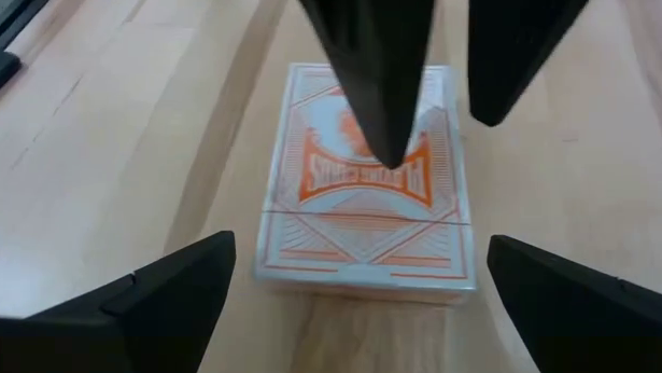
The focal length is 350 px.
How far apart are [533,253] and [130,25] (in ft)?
0.729

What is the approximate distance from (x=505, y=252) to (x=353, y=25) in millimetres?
73

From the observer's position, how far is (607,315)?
66mm

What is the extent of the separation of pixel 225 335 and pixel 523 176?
0.124 m

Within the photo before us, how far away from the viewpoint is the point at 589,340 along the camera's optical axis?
7.1 cm

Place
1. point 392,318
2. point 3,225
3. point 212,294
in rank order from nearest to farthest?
point 212,294 → point 392,318 → point 3,225

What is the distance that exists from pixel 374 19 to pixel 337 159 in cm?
6.3

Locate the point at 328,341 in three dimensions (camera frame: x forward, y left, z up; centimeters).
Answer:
(11.1, 0.1, -4.9)

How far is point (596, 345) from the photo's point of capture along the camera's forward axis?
69 millimetres

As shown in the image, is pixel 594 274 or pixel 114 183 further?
pixel 114 183

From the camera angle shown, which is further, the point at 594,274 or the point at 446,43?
the point at 446,43

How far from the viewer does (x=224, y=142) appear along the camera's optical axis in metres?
0.151

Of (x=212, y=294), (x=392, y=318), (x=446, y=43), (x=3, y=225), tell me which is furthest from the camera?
(x=446, y=43)

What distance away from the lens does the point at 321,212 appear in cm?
11.3

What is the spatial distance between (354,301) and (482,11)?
101 millimetres

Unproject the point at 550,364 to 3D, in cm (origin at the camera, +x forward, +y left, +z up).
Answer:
(8.1, -5.2, -4.2)

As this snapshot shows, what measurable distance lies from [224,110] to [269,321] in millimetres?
96

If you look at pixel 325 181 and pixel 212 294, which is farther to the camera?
pixel 325 181

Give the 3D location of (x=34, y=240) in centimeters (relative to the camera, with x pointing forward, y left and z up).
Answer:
(13.2, 11.3, -2.1)

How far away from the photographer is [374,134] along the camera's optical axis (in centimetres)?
9.7

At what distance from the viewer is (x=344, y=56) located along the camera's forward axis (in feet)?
0.273

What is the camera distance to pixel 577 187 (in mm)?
134

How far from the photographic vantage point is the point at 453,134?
127 mm
